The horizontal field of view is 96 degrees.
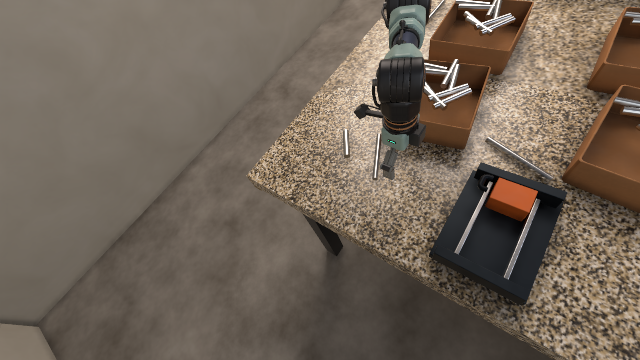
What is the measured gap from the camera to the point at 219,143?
2314 mm

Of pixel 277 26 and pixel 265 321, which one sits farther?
pixel 277 26

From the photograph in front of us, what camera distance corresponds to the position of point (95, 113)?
5.382 feet

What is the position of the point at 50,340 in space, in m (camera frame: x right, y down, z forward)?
(-1.638, 0.975, 1.755)

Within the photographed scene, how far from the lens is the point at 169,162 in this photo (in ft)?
6.989

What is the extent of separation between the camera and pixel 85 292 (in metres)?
1.876

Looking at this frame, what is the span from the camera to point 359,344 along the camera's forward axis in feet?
4.486

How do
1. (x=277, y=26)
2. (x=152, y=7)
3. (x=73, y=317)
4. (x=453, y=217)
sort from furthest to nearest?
(x=277, y=26) → (x=73, y=317) → (x=152, y=7) → (x=453, y=217)

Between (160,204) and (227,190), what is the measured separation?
0.534 m

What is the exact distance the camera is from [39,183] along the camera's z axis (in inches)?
61.49

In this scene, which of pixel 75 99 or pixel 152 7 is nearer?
pixel 75 99

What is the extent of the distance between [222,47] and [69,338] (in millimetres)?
2108

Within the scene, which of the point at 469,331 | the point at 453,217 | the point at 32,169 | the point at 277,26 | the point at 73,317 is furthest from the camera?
the point at 277,26

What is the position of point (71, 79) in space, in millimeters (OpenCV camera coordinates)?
(-1289, -521, 1498)

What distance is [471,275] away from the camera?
0.602 meters

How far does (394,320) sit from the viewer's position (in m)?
1.385

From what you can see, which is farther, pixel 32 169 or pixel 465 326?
pixel 32 169

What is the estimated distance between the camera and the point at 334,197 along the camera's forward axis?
32.79 inches

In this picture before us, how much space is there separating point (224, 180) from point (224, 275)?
69.4 cm

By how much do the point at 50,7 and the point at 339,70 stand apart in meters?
1.391

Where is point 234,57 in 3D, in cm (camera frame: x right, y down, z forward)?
(-65.7, -94.2, 222.0)

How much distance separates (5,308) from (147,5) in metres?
1.921

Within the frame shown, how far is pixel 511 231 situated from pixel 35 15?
2.035 metres
